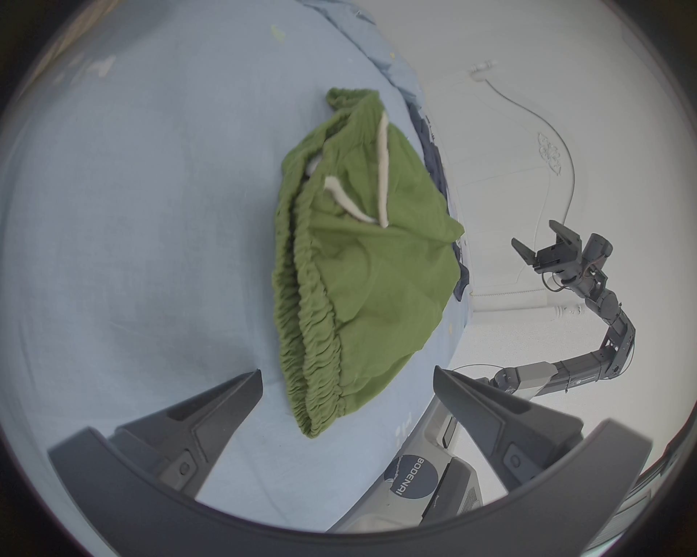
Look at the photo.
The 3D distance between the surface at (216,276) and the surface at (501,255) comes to 0.970 meters.
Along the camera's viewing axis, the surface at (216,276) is 0.083 meters out.
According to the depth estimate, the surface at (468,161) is 0.739 meters from the camera.
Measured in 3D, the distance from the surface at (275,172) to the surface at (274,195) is 0.019 meters.
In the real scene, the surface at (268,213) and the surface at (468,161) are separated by 1.048 meters, point to point.
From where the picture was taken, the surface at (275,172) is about 0.115 meters away.
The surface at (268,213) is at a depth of 0.109 meters.
